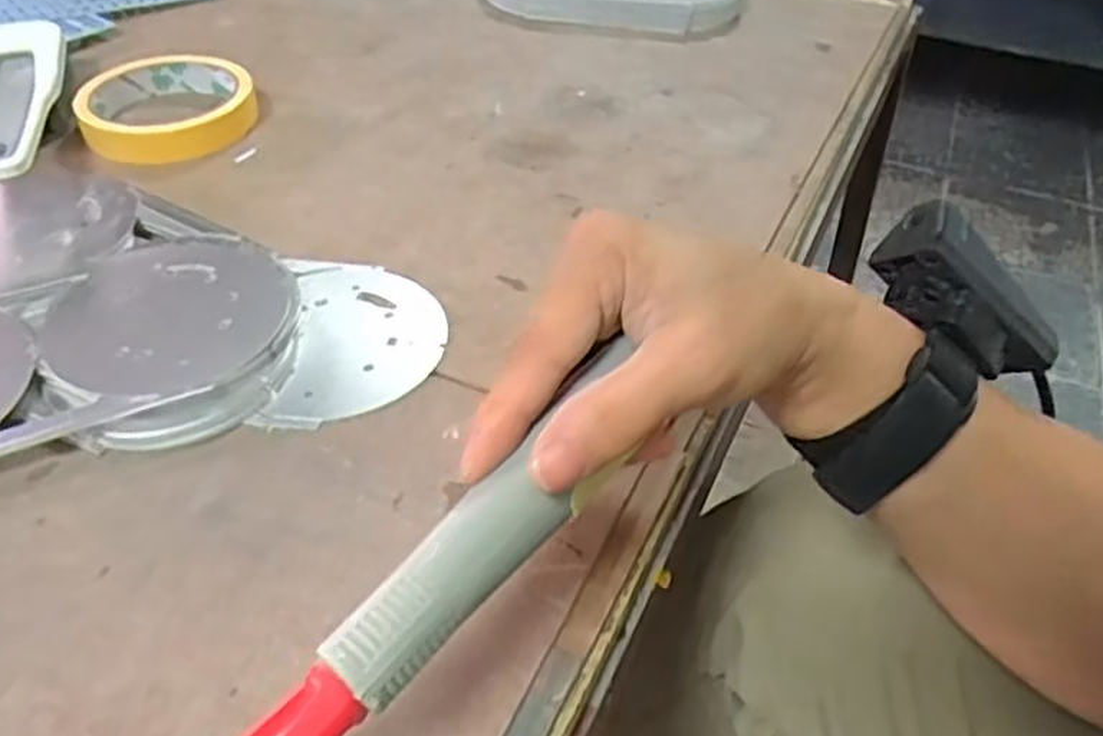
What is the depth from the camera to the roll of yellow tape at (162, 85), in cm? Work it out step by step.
Opposite edges: (76, 124), (257, 94)
Real span parallel to the image plane: about 10.8 cm
Span in the image = sqrt((257 - 76)^2 + (124 - 94)^2) = 183 px
Focal length: about 910 px
Depth = focal length * real span / span in the image = 910 * 10.8 / 183 = 53.7 cm
